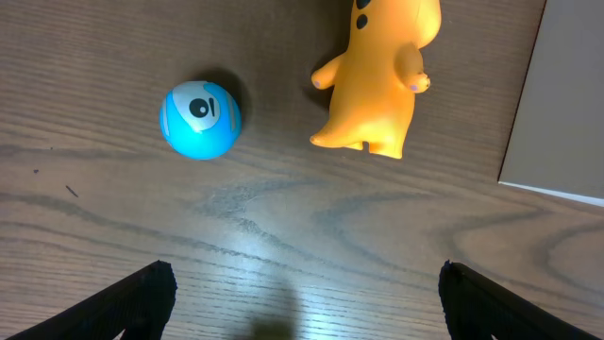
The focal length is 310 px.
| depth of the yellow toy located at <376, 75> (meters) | 0.209 |
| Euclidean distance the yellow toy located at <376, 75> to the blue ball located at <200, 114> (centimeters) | 12.2 |
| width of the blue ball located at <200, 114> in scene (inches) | 2.2 |
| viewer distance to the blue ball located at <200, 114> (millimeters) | 207 |
